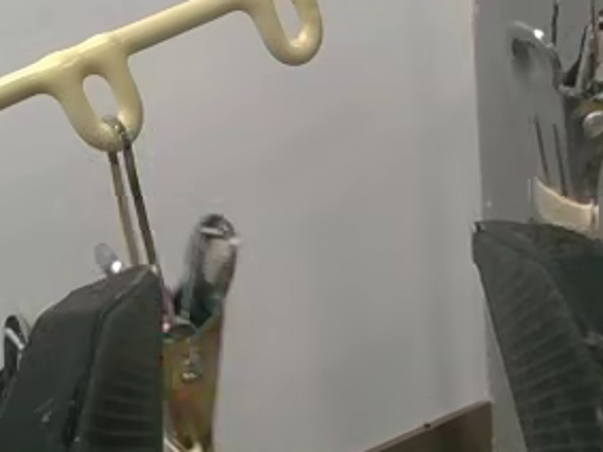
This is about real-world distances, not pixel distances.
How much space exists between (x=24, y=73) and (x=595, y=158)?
144mm

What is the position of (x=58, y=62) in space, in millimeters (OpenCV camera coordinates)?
(-43, -29, 146)

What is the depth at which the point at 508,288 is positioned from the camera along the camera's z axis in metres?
0.098

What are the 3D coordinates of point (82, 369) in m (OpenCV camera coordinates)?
(-0.020, 0.013, 0.076)

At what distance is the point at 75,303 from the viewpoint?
0.288 ft

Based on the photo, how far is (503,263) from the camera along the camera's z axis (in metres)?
0.100

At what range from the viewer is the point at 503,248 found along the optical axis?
0.326ft

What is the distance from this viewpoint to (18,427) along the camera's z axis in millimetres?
70

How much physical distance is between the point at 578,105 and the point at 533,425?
14.0 centimetres

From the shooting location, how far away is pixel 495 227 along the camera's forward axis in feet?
0.351

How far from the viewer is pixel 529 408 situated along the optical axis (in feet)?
0.292

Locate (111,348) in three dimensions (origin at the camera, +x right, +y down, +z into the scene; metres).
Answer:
(-0.018, 0.012, 0.081)

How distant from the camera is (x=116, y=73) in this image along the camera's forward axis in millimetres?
153

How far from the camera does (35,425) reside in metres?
0.070
